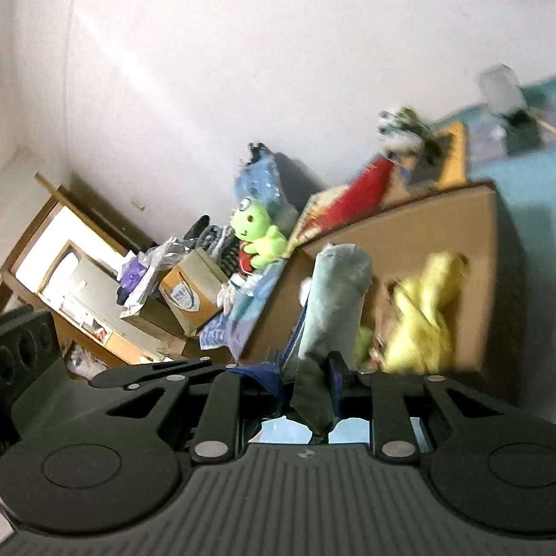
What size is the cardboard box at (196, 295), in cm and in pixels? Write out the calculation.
Actual size ≈ 18.9 cm
Opposite edges: (171, 269), (214, 314)
Size in pixels = √((214 − 171)² + (314 − 269)²) = 62 px
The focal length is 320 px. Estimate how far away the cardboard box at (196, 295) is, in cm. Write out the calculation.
Distance from the camera = focal length × actual size ÷ size in pixels = 320 × 18.9 ÷ 62 = 97.5 cm
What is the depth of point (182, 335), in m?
1.191
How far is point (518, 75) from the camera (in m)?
0.421
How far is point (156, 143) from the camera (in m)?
1.073
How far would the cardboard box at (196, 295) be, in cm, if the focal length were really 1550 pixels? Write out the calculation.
Distance from the camera = focal length × actual size ÷ size in pixels = 1550 × 18.9 ÷ 62 = 472.5 cm
